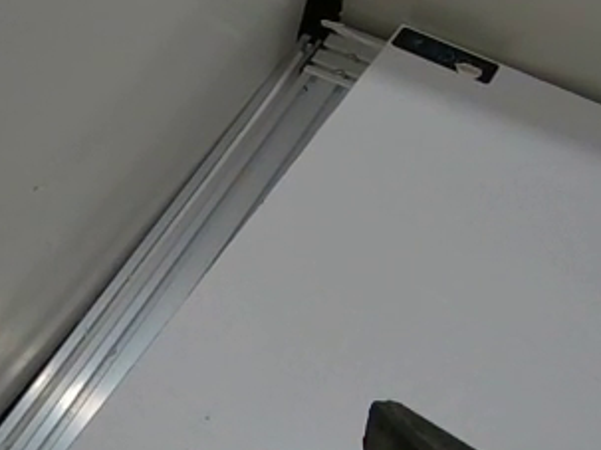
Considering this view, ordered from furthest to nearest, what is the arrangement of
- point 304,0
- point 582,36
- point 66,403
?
point 304,0, point 582,36, point 66,403

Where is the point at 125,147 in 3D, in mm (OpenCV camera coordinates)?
(-138, -61, 614)

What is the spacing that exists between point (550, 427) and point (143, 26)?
42.9 centimetres

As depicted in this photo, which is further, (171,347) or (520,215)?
(520,215)

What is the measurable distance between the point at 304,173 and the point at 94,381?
0.933 ft

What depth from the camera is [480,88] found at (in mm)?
857

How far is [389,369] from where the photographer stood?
640 millimetres

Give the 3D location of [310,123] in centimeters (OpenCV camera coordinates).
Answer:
(0.8, -10.1, 82.4)

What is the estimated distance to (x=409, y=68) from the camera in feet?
2.83

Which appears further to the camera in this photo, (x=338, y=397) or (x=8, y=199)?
(x=338, y=397)

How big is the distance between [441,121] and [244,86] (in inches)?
7.86

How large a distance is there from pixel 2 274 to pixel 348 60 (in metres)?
0.49

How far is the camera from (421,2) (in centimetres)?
87.2

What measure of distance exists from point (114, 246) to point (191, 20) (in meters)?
0.21

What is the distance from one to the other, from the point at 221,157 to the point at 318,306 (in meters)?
0.20

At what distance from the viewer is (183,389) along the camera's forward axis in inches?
23.84

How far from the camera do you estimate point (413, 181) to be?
0.77m

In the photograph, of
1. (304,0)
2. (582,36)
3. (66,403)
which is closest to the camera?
(66,403)

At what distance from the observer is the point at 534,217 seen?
2.485 ft

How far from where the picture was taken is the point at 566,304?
2.301 ft

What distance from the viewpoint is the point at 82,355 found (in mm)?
631

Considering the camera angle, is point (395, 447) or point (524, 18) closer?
point (395, 447)

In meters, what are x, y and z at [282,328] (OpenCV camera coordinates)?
(-0.015, 0.086, 0.652)
